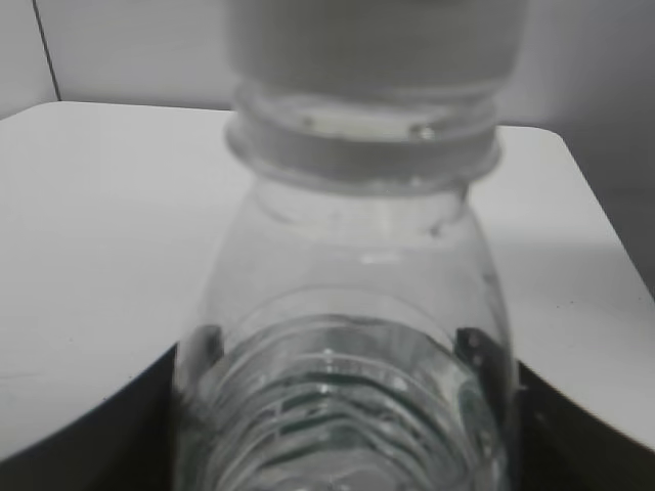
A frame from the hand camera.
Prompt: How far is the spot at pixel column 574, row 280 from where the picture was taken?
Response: about 27.5 centimeters

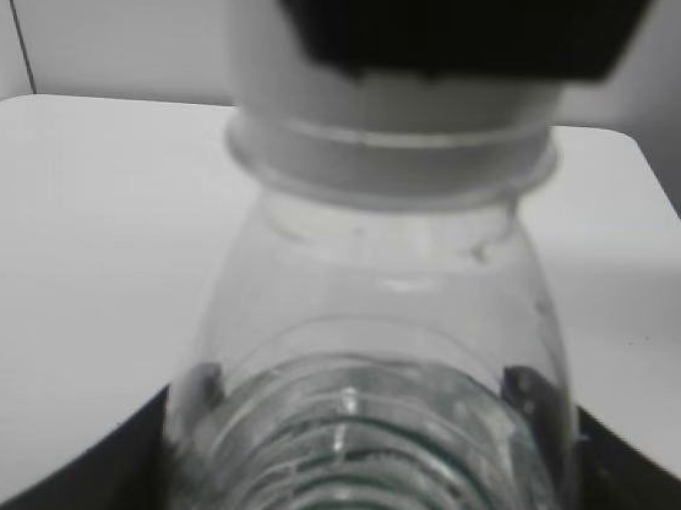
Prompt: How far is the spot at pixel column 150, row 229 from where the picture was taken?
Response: about 35.5 centimeters

